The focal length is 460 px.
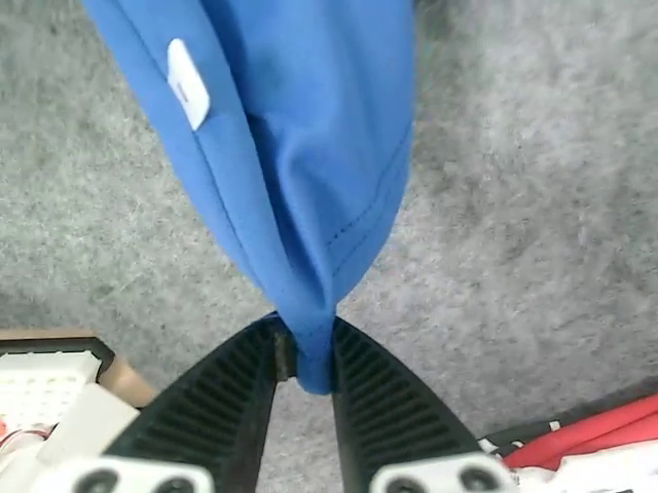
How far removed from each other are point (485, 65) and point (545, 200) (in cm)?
6.6

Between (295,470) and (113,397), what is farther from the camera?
(295,470)

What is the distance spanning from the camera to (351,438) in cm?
9.0

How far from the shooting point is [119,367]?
259 millimetres

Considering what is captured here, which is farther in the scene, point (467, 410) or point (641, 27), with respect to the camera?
point (467, 410)

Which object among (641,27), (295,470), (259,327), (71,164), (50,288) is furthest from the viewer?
(295,470)

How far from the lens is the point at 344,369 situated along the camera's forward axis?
111 millimetres

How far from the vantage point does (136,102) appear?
0.630ft

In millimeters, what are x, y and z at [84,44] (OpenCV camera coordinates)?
(-100, -80, 183)

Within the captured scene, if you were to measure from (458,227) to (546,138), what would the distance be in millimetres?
52

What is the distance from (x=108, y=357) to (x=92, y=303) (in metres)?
0.04

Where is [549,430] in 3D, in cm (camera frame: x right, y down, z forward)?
(11.7, 10.2, 25.8)

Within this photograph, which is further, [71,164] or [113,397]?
[113,397]

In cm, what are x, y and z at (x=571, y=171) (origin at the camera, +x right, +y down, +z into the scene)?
(10.0, -3.3, 20.0)

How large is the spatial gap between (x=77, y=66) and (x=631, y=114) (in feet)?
0.74

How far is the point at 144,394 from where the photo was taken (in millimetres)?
266

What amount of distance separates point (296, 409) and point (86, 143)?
0.17 m

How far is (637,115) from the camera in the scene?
18.9cm

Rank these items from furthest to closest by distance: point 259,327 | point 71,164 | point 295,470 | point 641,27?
point 295,470, point 71,164, point 641,27, point 259,327

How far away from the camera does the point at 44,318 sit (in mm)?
242

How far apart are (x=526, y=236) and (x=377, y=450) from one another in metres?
0.16

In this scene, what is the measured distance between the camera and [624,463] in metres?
0.22

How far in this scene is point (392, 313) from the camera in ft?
0.77
